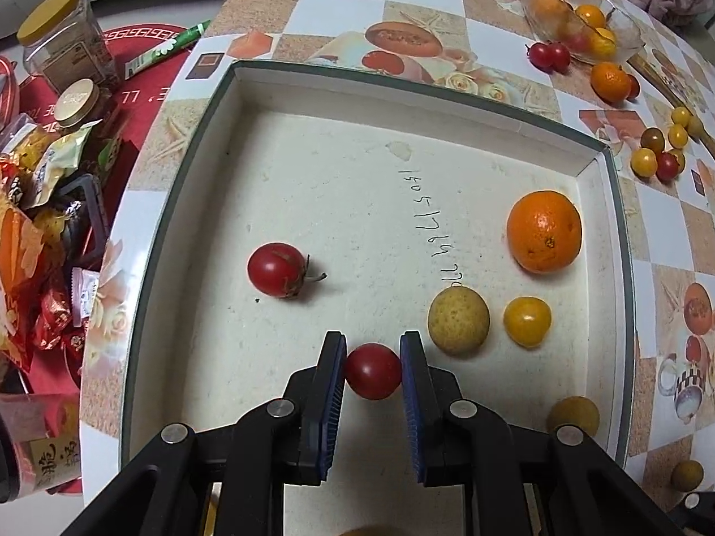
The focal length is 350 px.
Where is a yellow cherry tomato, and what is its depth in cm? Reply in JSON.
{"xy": [526, 319], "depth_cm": 13.7}
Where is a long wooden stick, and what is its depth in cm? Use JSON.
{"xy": [639, 63], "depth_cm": 25.5}
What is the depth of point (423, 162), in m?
0.174
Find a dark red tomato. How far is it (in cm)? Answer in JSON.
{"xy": [371, 367], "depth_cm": 11.4}
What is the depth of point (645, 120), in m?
0.231
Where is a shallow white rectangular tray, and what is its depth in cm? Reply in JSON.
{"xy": [393, 181], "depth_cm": 16.8}
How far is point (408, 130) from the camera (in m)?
0.178
